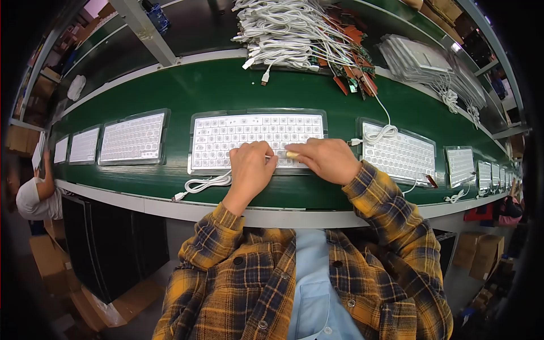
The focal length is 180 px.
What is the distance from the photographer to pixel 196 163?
381mm

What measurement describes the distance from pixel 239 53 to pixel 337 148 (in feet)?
1.276

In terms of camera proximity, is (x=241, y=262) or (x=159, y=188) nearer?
(x=241, y=262)

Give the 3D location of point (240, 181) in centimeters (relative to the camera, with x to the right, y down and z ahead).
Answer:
(-5.4, 1.1, 30.2)

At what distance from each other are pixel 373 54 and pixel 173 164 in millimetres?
717

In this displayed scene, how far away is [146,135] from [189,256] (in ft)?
1.127

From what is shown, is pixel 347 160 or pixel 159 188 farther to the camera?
pixel 159 188

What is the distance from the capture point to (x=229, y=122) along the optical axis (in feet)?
1.268

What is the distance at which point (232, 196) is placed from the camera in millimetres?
297

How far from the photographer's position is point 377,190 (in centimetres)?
25.1

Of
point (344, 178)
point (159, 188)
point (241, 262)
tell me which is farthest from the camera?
point (159, 188)

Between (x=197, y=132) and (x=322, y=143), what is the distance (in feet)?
0.938

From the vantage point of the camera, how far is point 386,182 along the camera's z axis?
0.268m

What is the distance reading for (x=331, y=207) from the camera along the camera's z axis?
40.2cm

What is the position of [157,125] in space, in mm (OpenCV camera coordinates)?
(-309, -133, 390)

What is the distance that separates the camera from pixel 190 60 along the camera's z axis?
411mm

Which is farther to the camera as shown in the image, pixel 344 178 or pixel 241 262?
pixel 344 178

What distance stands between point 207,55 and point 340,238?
60.0 cm

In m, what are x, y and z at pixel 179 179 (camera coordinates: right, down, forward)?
(-0.223, 0.012, 0.382)

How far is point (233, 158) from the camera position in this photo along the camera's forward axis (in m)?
0.341

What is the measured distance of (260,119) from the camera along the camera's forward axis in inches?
15.15

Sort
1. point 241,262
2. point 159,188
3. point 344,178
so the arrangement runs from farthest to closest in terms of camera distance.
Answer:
point 159,188, point 344,178, point 241,262

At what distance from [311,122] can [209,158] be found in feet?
0.816
